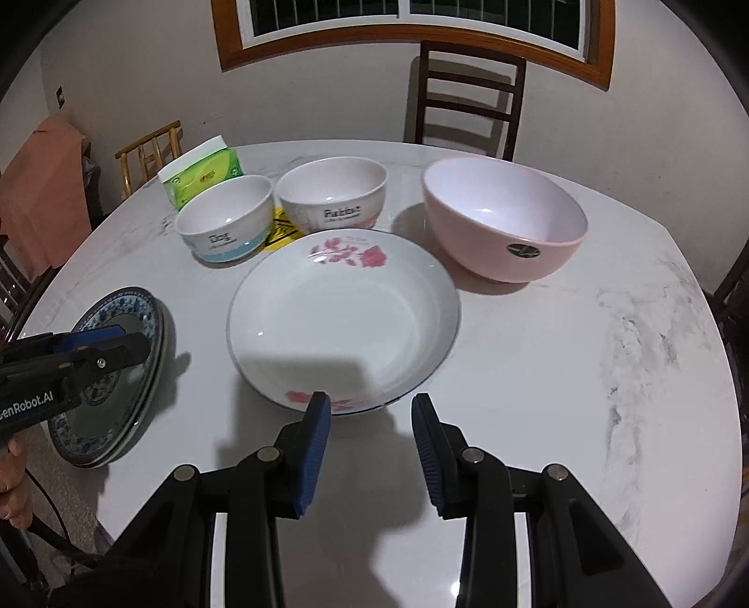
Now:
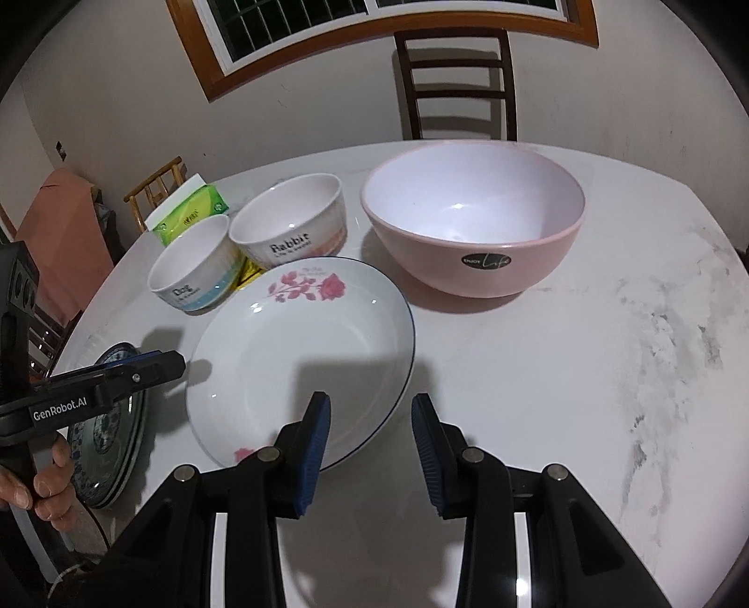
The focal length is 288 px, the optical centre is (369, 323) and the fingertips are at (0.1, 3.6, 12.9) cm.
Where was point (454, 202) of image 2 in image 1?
[484, 205]
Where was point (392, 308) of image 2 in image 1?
[434, 280]
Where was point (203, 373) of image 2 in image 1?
[246, 317]
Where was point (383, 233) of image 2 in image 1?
[440, 217]
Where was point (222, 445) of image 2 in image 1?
[272, 382]
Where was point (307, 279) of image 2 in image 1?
[349, 247]
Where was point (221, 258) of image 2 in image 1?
[264, 213]
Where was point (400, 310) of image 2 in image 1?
[442, 281]
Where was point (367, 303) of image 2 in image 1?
[409, 275]
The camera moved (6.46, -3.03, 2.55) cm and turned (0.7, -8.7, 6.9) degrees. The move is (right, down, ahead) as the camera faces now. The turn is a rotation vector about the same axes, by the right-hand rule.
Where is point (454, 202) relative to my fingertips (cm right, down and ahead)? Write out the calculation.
Same point in image 1: (484, 205)
Lens distortion: too large to triangulate
Estimated depth ≈ 22.6 cm
Right of the camera ≈ 7.3 cm
Down from the camera ≈ -10.5 cm
Offset = (right, down, depth) - fingertips = (7.3, -10.5, 22.6) - (0.1, 3.6, 12.9) = (7.2, -14.1, 9.7) cm
Would closing now pinch that exact spot? no
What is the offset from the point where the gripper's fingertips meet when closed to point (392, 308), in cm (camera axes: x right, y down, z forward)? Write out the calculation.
Same point in image 1: (434, 280)
Lens distortion: small
Corrected for the turn = (434, 280) rotated by (-0.7, 8.7, -6.9) degrees = (476, 271)
Parallax in x = 476 - 392 = 84 px
Pixels from centre = 476 - 369 = 107 px
Depth = (focal length · move right - pixels from centre · move ahead) / parallax = (288 · 6.46 - 107 · 2.55) / 84 = (1860.48 - 272.85) / 84 = 1587.63 / 84 = 18.9 cm
Right of the camera = (x - centre x) · depth / focal length = (392 - 369) · 18.9 / 288 = 1.5 cm
Down from the camera = (y - centre y) · depth / focal length = (308 - 323) · 18.9 / 288 = -1.0 cm
Offset = (right, down, depth) - fingertips = (1.5, -1.0, 18.9) - (0.1, 3.6, 12.9) = (1.4, -4.6, 6.0) cm
Would closing now pinch that exact spot? no
